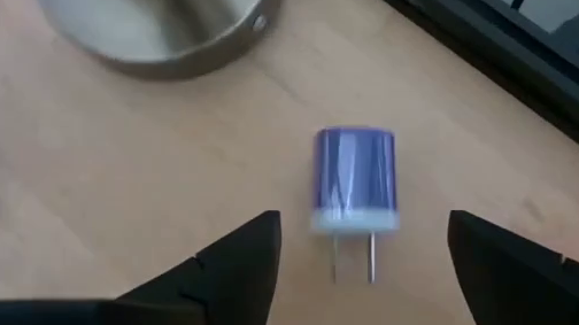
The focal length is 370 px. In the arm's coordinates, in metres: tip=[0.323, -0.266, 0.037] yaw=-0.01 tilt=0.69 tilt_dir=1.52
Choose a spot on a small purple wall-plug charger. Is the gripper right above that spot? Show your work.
Small purple wall-plug charger: at (356, 182)
Spot straight below the gripper: (359, 228)
Error right in the picture: about -0.001 m
Error up in the picture: about 0.015 m
Picture right, in the arm's axes = (cos(yaw), sin(yaw)) = (cos(-0.01), sin(-0.01)) = (1.000, -0.010)
Picture up, in the arm's axes = (-sin(yaw), cos(yaw)) = (0.010, 1.000)
Move = error right * picture right + error up * picture up = -0.001 * (1.000, -0.010) + 0.015 * (0.010, 1.000) = (-0.001, 0.015) m
Target = tip + move = (0.323, -0.266) + (-0.001, 0.015) = (0.322, -0.251) m
Distance to move = sqrt((-0.001)^2 + 0.015^2) = 0.015 m
Lined up (within 0.02 m)? 0.015 < 0.02, so yes
